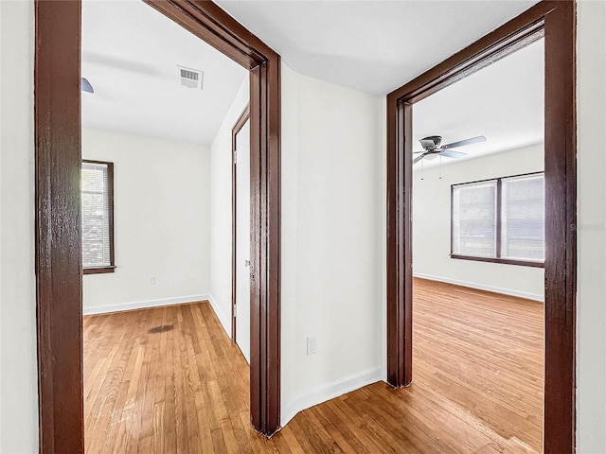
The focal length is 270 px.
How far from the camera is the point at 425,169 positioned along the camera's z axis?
618cm

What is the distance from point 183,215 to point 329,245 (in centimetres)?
297

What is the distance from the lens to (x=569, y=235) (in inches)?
42.2

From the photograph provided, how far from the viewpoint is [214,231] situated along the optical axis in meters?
3.93

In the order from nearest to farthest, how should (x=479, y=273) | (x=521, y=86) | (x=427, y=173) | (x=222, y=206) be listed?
(x=521, y=86), (x=222, y=206), (x=479, y=273), (x=427, y=173)

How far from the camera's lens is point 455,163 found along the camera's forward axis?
5.63 meters

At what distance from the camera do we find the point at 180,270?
412cm

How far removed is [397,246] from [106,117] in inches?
140

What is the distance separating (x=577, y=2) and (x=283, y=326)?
2.03m

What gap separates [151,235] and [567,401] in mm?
4367

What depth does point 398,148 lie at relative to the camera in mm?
2025

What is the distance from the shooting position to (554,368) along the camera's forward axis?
1137 mm

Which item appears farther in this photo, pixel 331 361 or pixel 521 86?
pixel 521 86

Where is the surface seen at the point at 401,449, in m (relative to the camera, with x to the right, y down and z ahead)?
(0.53, 1.20, 1.46)

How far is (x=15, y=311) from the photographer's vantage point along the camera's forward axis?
63 centimetres

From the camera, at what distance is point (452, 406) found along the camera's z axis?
1.82m

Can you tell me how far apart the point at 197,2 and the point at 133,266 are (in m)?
3.63

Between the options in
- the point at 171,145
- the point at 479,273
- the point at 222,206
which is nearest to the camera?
the point at 222,206

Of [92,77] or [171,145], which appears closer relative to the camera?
[92,77]

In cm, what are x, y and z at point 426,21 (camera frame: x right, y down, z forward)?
(62, -104, 137)

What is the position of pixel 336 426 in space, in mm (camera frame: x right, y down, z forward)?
(203, 1202, 1641)

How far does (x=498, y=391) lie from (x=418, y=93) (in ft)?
7.32
